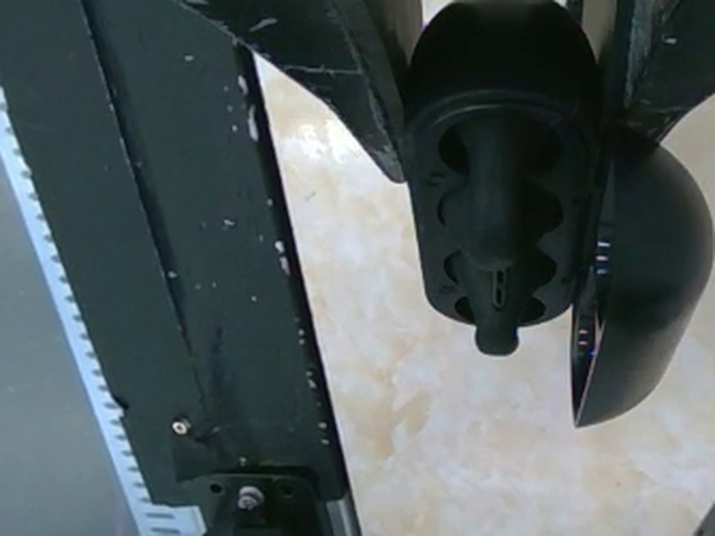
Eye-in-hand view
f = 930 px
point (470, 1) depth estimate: 4 inches
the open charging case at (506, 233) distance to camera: 4 inches
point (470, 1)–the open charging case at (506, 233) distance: 1 inch
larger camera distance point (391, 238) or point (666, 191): point (391, 238)
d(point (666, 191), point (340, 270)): 13 inches
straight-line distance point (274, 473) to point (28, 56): 9 inches
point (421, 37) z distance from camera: 4 inches
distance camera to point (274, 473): 20 inches
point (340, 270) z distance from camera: 17 inches
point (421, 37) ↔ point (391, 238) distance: 12 inches
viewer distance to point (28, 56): 17 inches
